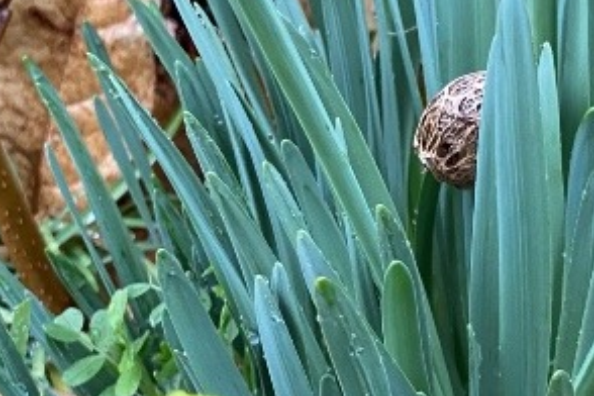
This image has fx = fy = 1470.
**Question:** How big is the round textured seed pod along its longest side, in centimetres?
**Answer:** about 2.3 cm

**Question:** Depth to the round textured seed pod, please. Measure in centimetres.
**Answer:** about 30.3 cm

